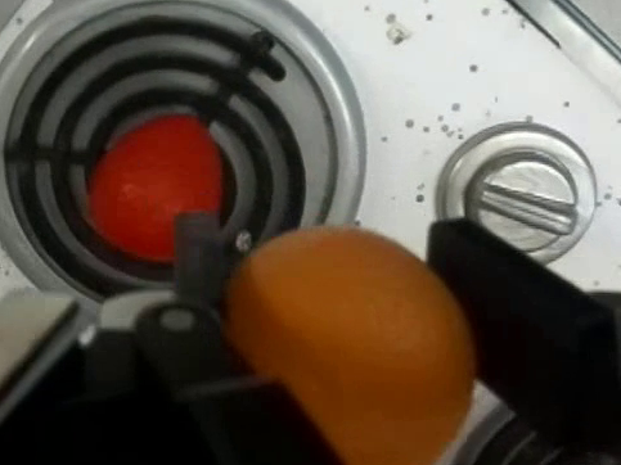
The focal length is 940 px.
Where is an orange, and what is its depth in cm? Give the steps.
Pixel: (347, 326)
Edge pixels: (269, 243), (453, 437)
Size in pixels = √((453 - 269)² + (437 - 243)²) = 267 px
Physical size ≈ 3.8 cm
Distance = focal length · physical size / size in pixels = 940 · 3.8 / 267 = 13.4 cm
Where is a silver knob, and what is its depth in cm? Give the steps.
Pixel: (518, 179)
Edge pixels: (454, 154), (592, 216)
Size in pixels = √((592 - 454)² + (216 - 154)²) = 151 px
Physical size ≈ 5.3 cm
Distance = focal length · physical size / size in pixels = 940 · 5.3 / 151 = 33.0 cm
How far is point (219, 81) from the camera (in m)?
0.325
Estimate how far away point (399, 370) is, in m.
0.131
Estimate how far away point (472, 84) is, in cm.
33.2
